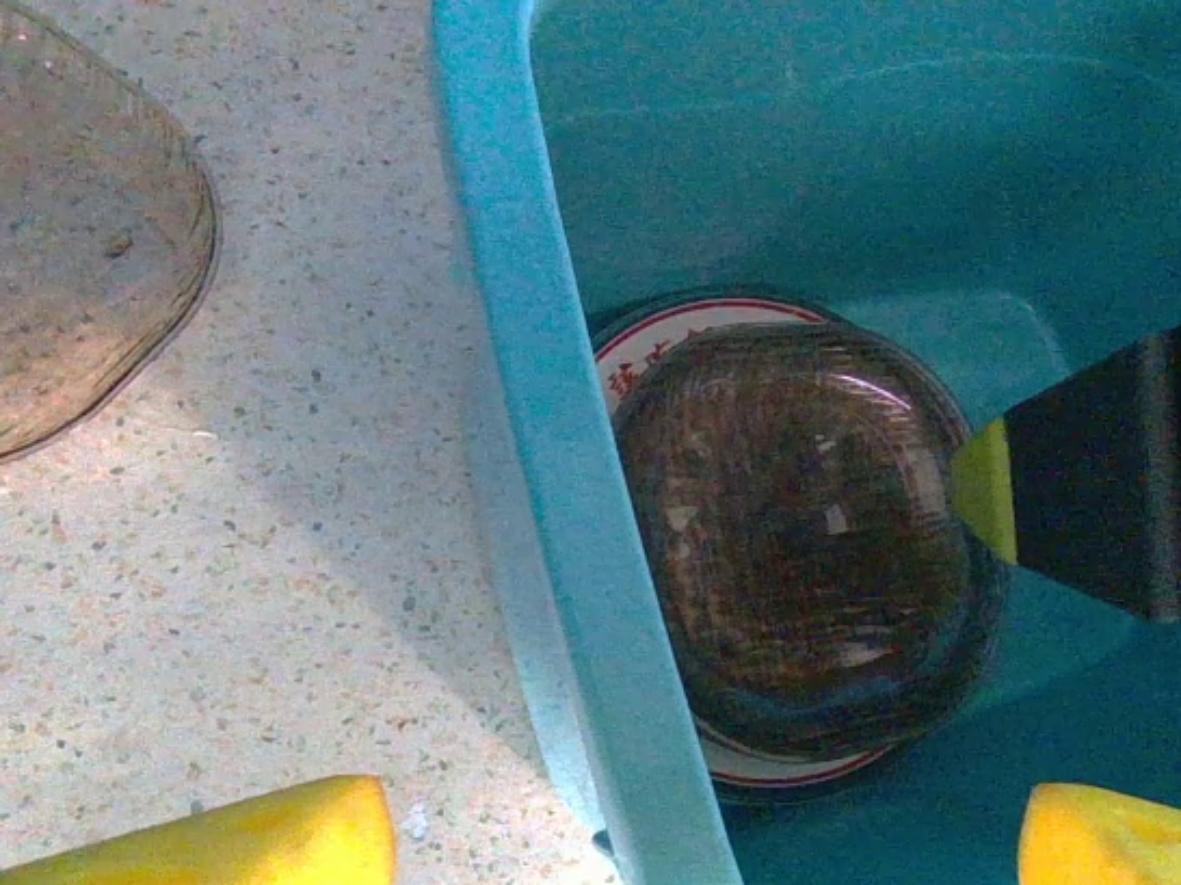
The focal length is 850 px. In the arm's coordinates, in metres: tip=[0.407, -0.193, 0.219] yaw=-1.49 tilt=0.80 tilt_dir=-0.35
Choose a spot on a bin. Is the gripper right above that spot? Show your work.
Bin: pixel (998, 182)
Spot straight below the gripper: (634, 807)
Gap right in the picture ~ 0.156 m
Gap up in the picture ~ 0.193 m
Picture right, in the arm's axes = (cos(yaw), sin(yaw)) = (cos(-1.49), sin(-1.49)) = (0.081, -0.997)
Picture up, in the arm's axes = (-sin(yaw), cos(yaw)) = (0.997, 0.081)
Move = gap right * picture right + gap up * picture up = 0.156 * (0.081, -0.997) + 0.193 * (0.997, 0.081) = (0.205, -0.140) m
Goal = tip + move = (0.407, -0.193) + (0.205, -0.140) = (0.612, -0.333) m
Length of the move = sqrt(0.205**2 + (-0.140)**2) = 0.248 m
Lined up (within 0.02 m)? 0.248 >= 0.02, so no
